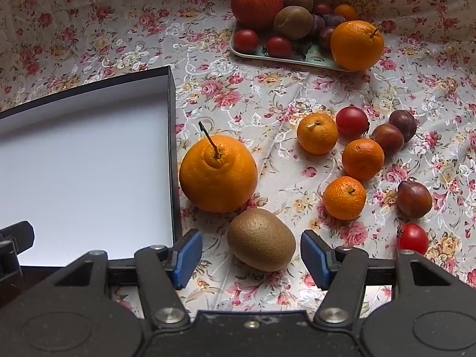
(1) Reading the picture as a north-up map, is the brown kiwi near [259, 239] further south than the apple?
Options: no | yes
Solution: yes
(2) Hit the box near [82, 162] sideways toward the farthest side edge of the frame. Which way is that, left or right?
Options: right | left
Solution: right
